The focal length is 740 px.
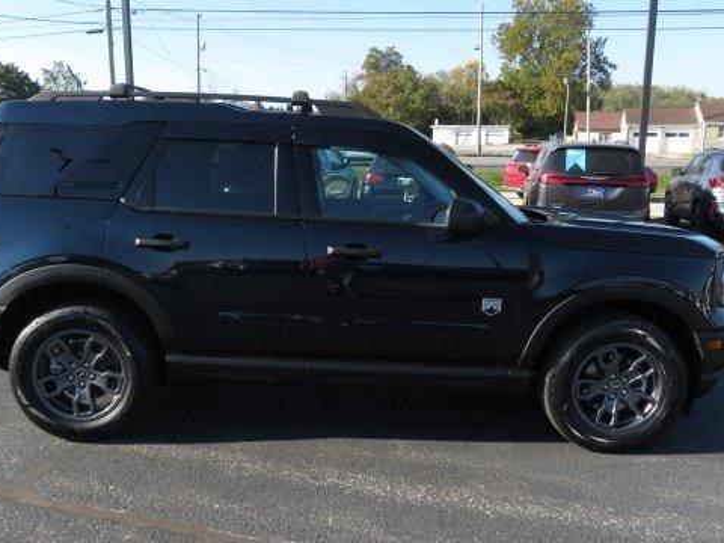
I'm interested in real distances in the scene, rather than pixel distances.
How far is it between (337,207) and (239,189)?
57 cm

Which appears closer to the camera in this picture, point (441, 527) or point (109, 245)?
point (441, 527)

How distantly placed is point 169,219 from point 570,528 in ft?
8.48

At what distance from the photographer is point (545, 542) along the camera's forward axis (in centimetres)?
332

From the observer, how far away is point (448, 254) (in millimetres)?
4051

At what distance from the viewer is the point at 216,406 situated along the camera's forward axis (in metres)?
4.91

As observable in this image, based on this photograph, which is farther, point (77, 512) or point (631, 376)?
point (631, 376)

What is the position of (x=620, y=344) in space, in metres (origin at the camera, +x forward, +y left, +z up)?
(4.18, -1.44, -0.41)

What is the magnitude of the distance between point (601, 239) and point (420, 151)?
1.12 metres

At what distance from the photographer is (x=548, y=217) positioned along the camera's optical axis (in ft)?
15.5

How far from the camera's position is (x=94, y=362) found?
4.27 m

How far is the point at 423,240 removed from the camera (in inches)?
160

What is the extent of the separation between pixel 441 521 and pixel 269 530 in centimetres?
79

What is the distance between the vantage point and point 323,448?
4.25 metres

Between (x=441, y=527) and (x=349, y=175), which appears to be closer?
(x=441, y=527)

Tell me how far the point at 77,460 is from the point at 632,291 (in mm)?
3161

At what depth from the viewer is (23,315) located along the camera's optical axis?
14.3 feet

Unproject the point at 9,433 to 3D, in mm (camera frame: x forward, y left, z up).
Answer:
(4318, 2073, -955)

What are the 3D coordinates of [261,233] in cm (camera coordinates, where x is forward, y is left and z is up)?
(408, 55, 21)

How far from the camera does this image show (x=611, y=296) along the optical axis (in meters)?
4.11

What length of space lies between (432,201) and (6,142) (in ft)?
8.09
